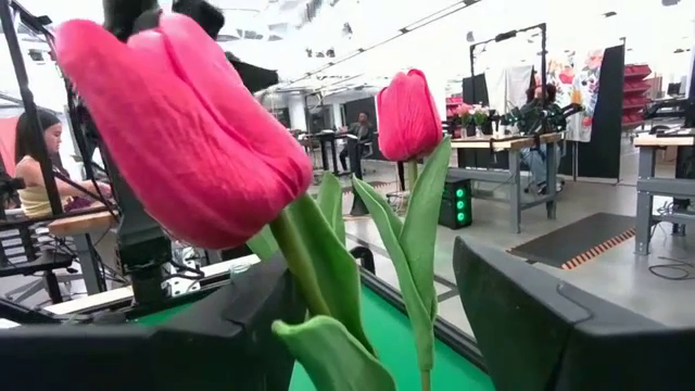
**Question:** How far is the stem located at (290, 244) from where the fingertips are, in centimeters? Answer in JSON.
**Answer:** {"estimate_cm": 3.2}

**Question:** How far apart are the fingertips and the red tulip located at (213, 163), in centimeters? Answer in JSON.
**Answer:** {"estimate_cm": 5.8}

